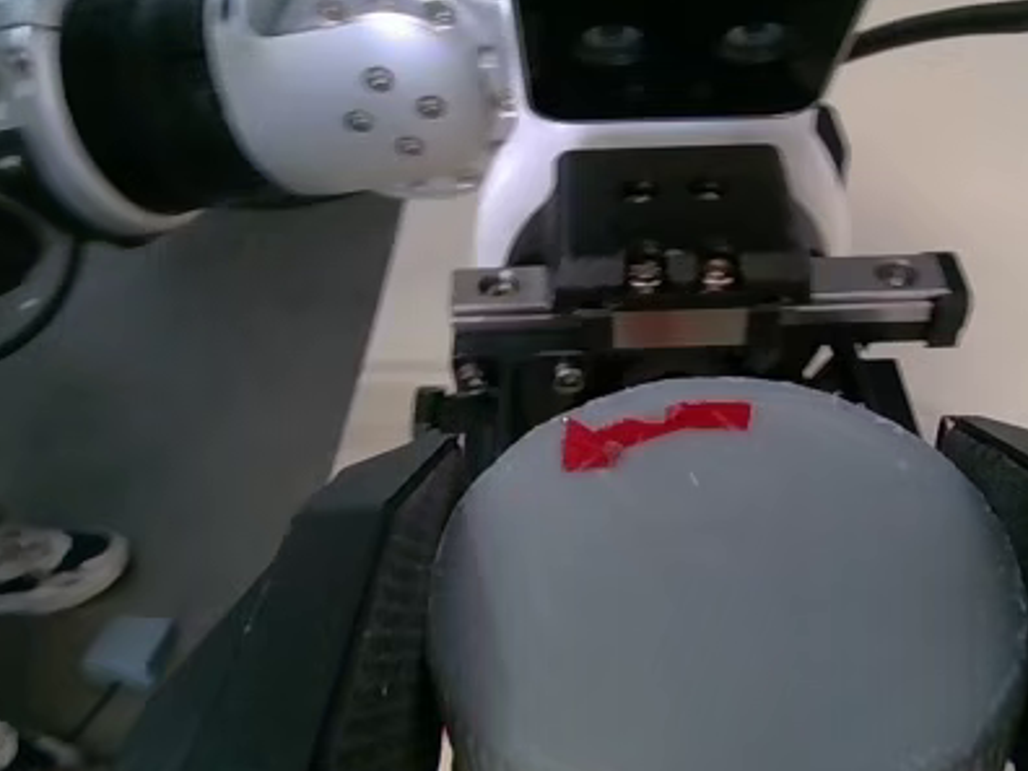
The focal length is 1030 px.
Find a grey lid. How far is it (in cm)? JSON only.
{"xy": [733, 655], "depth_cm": 7.3}
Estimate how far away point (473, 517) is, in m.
0.087
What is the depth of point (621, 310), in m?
0.137
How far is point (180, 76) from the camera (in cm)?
22.0
